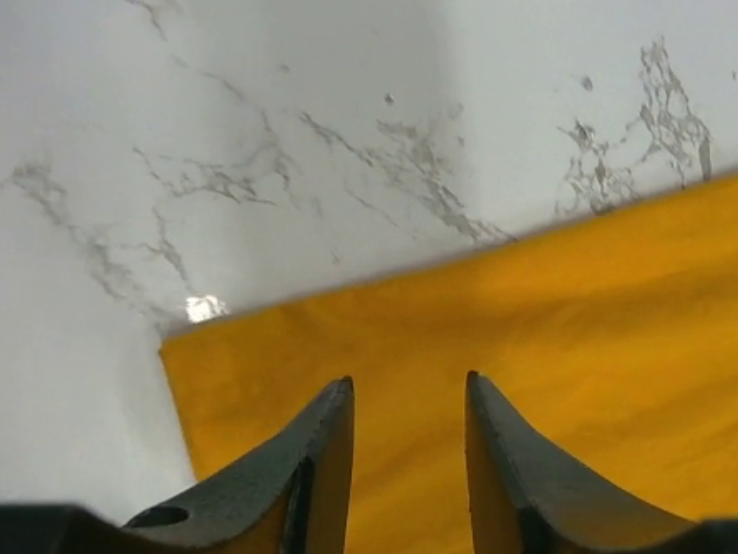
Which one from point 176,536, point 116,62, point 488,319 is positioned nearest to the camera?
point 176,536

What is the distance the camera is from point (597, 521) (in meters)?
0.067

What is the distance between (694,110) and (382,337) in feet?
0.523

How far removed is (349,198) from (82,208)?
9.3 cm

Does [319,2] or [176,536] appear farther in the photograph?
[319,2]

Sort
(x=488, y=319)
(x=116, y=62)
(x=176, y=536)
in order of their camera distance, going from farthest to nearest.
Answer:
(x=488, y=319) > (x=116, y=62) > (x=176, y=536)

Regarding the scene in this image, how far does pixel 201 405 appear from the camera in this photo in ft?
0.806

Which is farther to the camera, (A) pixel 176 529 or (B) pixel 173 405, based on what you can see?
(B) pixel 173 405

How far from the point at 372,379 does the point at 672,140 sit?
15.8 cm

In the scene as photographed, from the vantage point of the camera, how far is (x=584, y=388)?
266 millimetres

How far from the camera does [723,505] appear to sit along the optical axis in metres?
0.283

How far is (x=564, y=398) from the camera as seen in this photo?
0.266 m

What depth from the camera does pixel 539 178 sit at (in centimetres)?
25.6

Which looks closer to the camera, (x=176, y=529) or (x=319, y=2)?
(x=176, y=529)

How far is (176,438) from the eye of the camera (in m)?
0.247

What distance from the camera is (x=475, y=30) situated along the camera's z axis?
0.247 m

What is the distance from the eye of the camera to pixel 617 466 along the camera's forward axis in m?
0.273

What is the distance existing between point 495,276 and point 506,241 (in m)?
0.015

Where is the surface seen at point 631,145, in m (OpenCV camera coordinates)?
(0.107, -0.054, 0.260)

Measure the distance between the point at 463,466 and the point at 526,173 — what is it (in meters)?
0.122

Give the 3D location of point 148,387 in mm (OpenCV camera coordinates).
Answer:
(-81, 41, 244)

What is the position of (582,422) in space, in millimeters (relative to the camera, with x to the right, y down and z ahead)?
(91, 62, 268)

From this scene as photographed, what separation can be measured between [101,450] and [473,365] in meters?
0.145
